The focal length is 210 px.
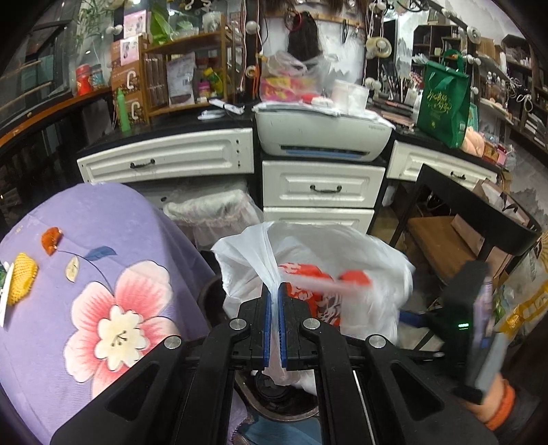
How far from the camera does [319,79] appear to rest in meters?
0.598

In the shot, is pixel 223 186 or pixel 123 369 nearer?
pixel 123 369

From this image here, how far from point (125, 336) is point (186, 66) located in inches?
34.11

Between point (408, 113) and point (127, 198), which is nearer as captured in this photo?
point (127, 198)

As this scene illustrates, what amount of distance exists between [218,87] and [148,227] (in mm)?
748

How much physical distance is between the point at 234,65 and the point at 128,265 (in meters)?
0.854

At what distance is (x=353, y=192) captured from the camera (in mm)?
706

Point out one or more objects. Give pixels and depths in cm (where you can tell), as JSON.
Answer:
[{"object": "yellow foam net", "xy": [22, 277]}, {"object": "green bag", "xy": [443, 102]}, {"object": "white plastic bag", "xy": [318, 259]}, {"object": "purple flowered cloth", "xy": [102, 274], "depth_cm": 17.6}, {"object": "worktop", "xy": [411, 136], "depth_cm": 55.7}, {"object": "printer", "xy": [322, 136], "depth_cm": 54.0}]

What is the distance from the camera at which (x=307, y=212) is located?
756 millimetres

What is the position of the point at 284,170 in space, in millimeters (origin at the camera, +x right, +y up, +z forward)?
(31, 190, 650)

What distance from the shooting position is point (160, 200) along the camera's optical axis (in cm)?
79.7

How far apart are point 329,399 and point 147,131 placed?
76.8 cm

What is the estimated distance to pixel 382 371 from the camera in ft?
0.158

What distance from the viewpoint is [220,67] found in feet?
2.119

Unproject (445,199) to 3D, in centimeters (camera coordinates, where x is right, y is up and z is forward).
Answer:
(49.6, 8.9, 45.8)

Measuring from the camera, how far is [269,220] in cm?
77.2

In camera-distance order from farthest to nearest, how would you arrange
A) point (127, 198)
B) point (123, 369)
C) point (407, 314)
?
point (127, 198) → point (407, 314) → point (123, 369)

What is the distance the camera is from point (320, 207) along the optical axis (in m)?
0.748
